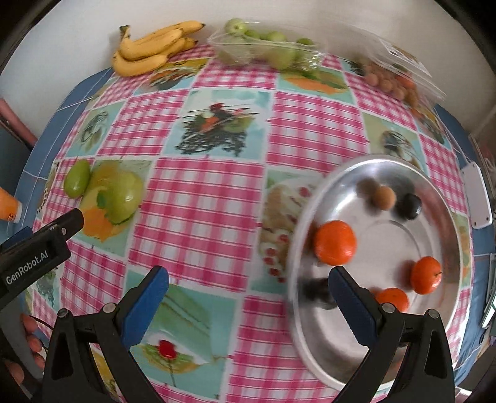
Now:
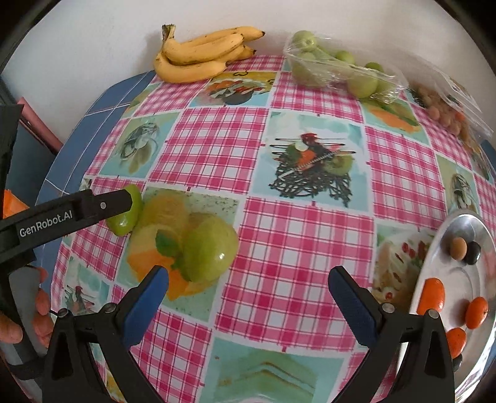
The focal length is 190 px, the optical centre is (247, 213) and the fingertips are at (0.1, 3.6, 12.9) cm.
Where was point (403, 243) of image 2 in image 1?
[300, 187]
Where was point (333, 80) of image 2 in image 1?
[251, 57]
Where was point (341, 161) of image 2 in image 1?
[240, 121]
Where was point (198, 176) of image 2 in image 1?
[129, 147]
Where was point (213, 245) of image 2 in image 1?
[120, 190]
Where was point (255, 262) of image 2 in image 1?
[157, 205]
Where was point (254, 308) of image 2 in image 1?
[153, 242]
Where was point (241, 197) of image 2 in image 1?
[154, 158]
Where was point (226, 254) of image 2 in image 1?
[132, 197]
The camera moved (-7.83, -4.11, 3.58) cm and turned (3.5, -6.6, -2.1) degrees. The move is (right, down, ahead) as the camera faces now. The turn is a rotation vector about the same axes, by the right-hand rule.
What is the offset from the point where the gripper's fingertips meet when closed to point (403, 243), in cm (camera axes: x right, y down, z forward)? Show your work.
Same point in image 1: (300, 187)
Lens distortion: too large to triangulate
Estimated depth ≈ 13.7 cm
Right of the camera ≈ 15.1 cm
Down from the camera ≈ 2.9 cm
From the fingertips = (right, down, depth) − fingertips = (15.1, 2.9, 13.7) − (0.1, 3.6, 12.9) = (15.0, -0.7, 0.8) cm
Is that point where the fingertips would close? no
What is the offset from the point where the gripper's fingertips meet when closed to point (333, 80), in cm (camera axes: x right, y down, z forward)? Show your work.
Same point in image 1: (251, 57)
Lens distortion: too large to triangulate
Estimated depth ≈ 19.4 cm
Right of the camera ≈ 11.9 cm
Down from the camera ≈ -18.1 cm
From the fingertips = (right, down, depth) − fingertips = (11.9, -18.1, 19.4) − (0.1, 3.6, 12.9) = (11.8, -21.7, 6.5) cm
Is that point where the fingertips would close? no
